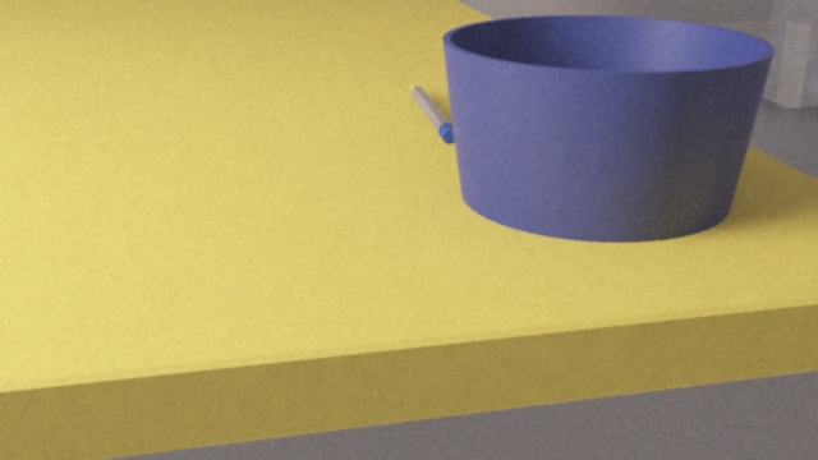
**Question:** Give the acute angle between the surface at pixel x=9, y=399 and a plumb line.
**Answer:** 0°

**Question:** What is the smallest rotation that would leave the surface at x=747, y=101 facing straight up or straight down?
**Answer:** 82°

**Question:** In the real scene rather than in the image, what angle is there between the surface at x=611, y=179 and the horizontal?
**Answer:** 82°

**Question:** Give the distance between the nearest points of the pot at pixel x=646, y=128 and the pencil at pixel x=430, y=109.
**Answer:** 4.1 cm

